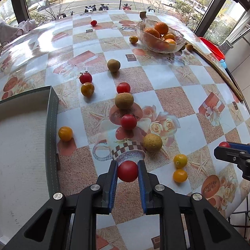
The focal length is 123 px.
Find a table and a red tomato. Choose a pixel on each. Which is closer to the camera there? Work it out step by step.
Table: pixel (166, 100), depth ~ 20.8 cm
Red tomato: pixel (127, 171), depth ~ 10.9 cm
Depths: 10.9 < 20.8
Closer to the camera: red tomato
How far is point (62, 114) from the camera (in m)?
0.176
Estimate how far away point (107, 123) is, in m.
0.182
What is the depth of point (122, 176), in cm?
11.0
